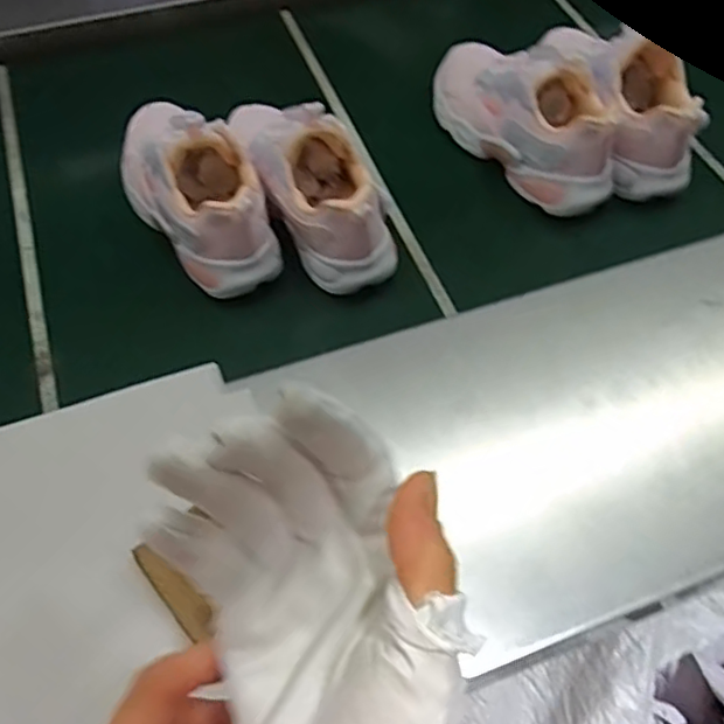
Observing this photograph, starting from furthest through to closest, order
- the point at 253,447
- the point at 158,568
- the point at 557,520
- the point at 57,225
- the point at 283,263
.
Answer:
the point at 57,225, the point at 283,263, the point at 557,520, the point at 158,568, the point at 253,447

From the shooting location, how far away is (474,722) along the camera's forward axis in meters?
0.55

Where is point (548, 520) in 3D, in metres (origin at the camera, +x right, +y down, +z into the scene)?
(0.119, 0.101, 0.454)

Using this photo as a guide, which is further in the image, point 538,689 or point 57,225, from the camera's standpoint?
point 57,225

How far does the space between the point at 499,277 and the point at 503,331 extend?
16.8 centimetres

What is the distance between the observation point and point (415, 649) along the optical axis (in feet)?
0.61

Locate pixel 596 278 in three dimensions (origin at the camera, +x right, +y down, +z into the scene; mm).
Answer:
(182, -65, 553)

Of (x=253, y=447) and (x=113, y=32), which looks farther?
(x=113, y=32)

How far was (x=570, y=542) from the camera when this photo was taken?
17.59 inches

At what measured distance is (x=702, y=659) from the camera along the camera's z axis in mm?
561

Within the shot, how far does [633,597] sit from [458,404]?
16.2cm

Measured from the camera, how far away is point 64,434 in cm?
41.1

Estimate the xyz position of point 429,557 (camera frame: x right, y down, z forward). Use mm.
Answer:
(18, 54, 195)

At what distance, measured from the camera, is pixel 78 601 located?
1.185 ft

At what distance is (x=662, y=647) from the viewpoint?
56.2 cm

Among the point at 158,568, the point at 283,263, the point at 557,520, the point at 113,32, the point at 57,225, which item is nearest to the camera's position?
the point at 158,568

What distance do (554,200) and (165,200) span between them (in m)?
0.33

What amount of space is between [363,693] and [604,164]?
0.53 m

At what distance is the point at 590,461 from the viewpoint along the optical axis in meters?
0.48

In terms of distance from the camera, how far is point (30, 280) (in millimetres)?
602

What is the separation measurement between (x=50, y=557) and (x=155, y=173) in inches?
12.57

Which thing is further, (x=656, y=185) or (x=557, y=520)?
(x=656, y=185)
